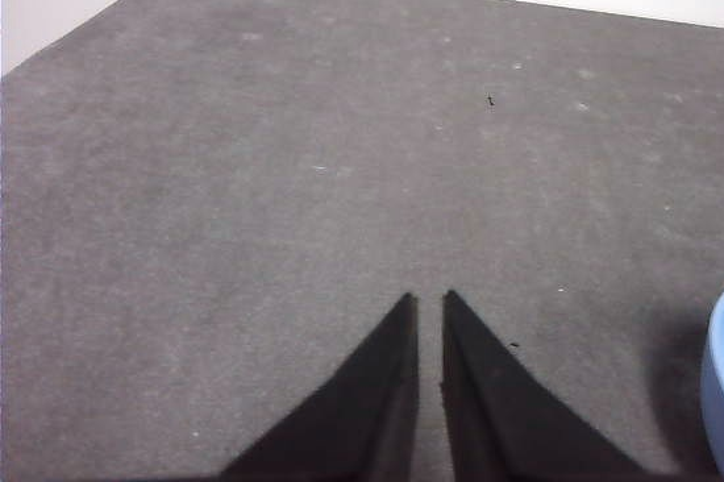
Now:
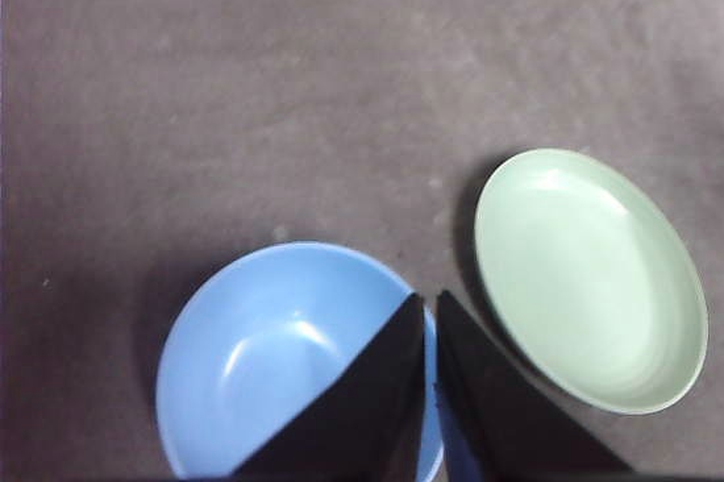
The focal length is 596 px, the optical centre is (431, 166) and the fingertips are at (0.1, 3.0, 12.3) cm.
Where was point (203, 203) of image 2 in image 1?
[703, 273]
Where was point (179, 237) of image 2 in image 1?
[681, 293]
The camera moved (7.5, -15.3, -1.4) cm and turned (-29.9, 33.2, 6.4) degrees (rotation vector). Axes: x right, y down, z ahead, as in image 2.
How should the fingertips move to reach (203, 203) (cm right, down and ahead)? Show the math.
In image 1: (703, 273)
Lens distortion: small
Without the rotation = (703, 273) rotated by (29.9, -33.2, -6.4) degrees = (329, -63)
Shift in y = -63 − 203 = -266 px
Pixels from centre = -63 − 166 = -229 px
Depth = (focal length × move down − pixels from centre × move ahead) / shift = (596 × (-15.3) − (-229) × (-1.4)) / (-266) = (-9118.8 − 320.6) / (-266) = -9439.4 / (-266) = 35.5 cm
Right of the camera = (x − centre x) × depth / focal length = (203 − 431) × 35.5 / 596 = -13.6 cm
Down from the camera = (y − centre y) × depth / focal length = (203 − 166) × 35.5 / 596 = 2.2 cm
Offset = (right, down, depth) − fingertips = (-13.6, 2.2, 35.5) − (0.1, 3.0, 12.3) = (-13.7, -0.8, 23.2) cm
If I closed now, would that point be between the fingertips? no
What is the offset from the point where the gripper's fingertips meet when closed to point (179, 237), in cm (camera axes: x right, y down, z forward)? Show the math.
In image 1: (681, 293)
Lens distortion: small
Without the rotation = (681, 293) rotated by (29.9, -33.2, -6.4) degrees = (310, -42)
Shift in y = -42 − 237 = -279 px
Pixels from centre = -42 − 166 = -208 px
Depth = (focal length × move down − pixels from centre × move ahead) / shift = (596 × (-15.3) − (-208) × (-1.4)) / (-279) = (-9118.8 − 291.2) / (-279) = -9410 / (-279) = 33.7 cm
Right of the camera = (x − centre x) × depth / focal length = (179 − 431) × 33.7 / 596 = -14.2 cm
Down from the camera = (y − centre y) × depth / focal length = (237 − 166) × 33.7 / 596 = 4.0 cm
Offset = (right, down, depth) − fingertips = (-14.2, 4.0, 33.7) − (0.1, 3.0, 12.3) = (-14.3, 1.0, 21.4) cm
If I closed now, would that point be between the fingertips? no
